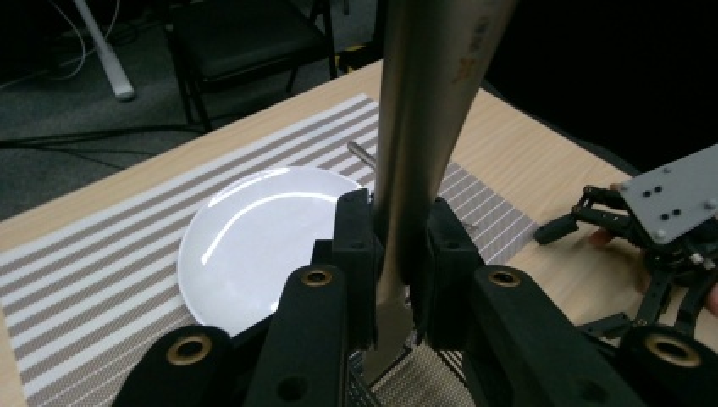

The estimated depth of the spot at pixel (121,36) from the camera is 1.79 m.
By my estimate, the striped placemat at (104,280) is 0.33 m from the camera.
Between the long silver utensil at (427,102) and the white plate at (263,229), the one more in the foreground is the long silver utensil.
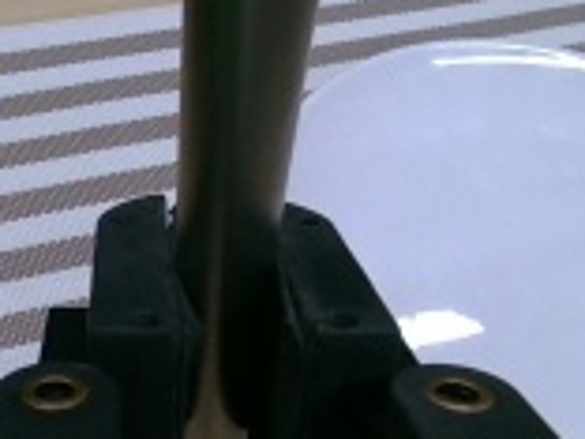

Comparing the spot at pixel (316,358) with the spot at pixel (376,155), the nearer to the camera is the spot at pixel (316,358).
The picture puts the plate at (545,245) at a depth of 0.28 m.
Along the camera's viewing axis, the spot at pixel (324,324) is 0.08 m out.
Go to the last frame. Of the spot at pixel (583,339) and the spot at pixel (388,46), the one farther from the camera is the spot at pixel (388,46).
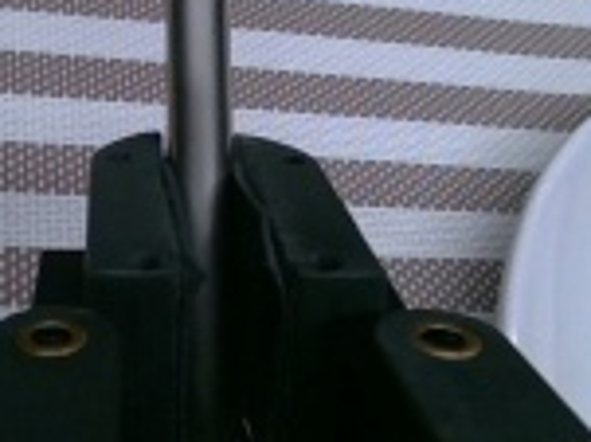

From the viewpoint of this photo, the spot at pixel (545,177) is 0.17 m away.
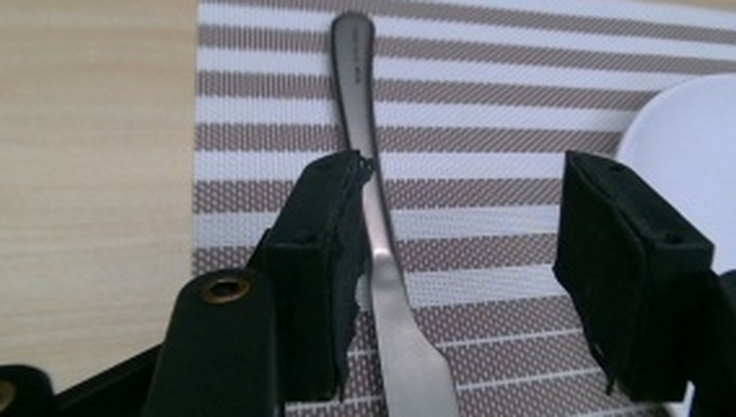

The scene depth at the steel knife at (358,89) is 0.20 m.
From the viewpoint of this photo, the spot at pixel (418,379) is 0.16 m away.
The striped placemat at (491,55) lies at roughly 0.23 m from the camera.
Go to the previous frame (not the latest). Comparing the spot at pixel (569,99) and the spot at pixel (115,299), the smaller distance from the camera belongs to the spot at pixel (115,299).
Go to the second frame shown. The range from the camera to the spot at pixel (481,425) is 0.07 m.
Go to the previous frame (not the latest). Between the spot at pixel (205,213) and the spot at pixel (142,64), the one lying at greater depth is the spot at pixel (142,64).
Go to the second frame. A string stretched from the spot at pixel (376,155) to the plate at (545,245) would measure 0.06 m.
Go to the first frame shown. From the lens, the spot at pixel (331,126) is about 0.48 m away.
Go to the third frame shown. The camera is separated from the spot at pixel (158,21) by 0.18 m.
